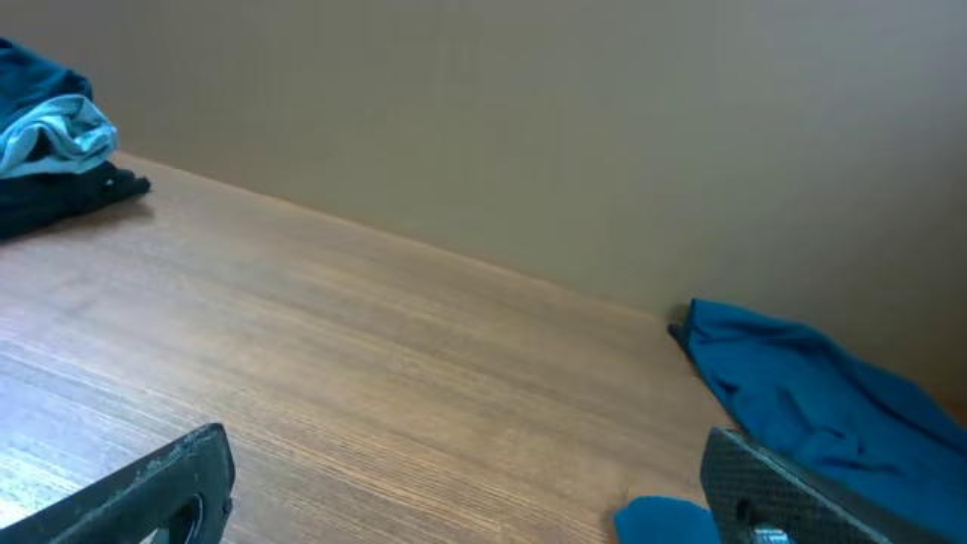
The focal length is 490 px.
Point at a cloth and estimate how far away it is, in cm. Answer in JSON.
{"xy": [58, 141], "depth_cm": 48.2}
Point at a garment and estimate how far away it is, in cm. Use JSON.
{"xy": [41, 197], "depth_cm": 47.6}
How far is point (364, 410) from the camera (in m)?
0.361
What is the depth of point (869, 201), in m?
0.511
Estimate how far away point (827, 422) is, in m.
0.427
